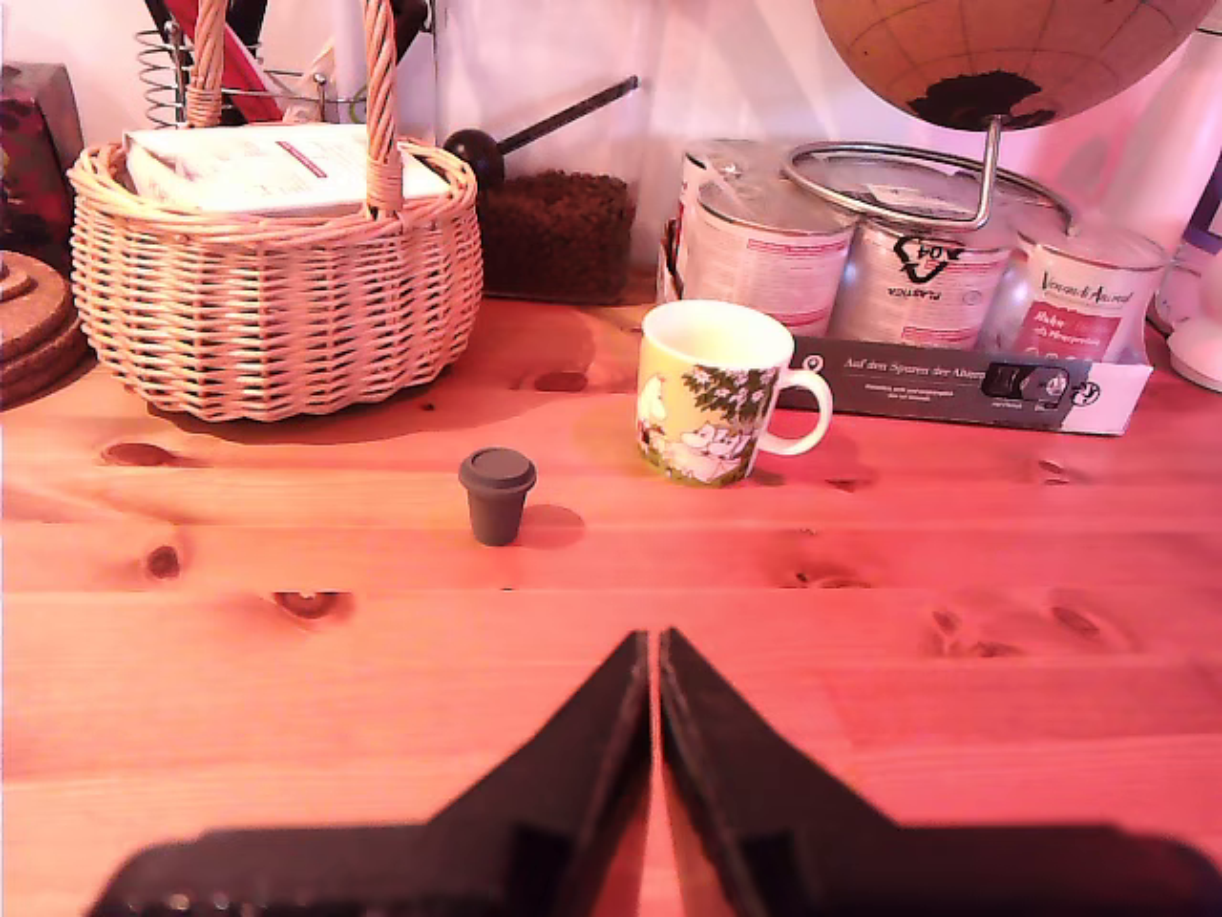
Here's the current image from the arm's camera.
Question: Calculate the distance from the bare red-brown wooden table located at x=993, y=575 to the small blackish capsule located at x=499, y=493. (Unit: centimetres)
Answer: The distance is about 25.6 cm.

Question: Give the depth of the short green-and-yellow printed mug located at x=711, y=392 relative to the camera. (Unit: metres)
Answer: The depth is 0.439 m.

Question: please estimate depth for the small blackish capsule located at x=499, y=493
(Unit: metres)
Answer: Around 0.388 m.

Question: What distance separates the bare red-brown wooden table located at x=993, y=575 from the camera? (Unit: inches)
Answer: Maybe 17.4 in.

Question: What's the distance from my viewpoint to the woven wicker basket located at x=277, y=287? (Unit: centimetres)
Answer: It's 41.7 cm away.

